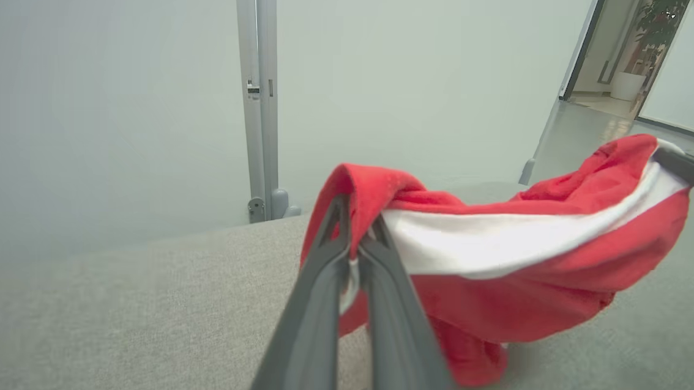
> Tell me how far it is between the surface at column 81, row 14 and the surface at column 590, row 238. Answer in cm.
around 65.0 cm
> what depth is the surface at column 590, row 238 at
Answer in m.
around 0.132 m
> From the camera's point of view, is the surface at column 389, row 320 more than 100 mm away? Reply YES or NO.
NO
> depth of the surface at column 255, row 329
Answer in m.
around 0.257 m
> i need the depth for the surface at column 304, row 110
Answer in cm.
around 66.3 cm
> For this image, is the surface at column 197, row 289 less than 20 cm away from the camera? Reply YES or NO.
NO
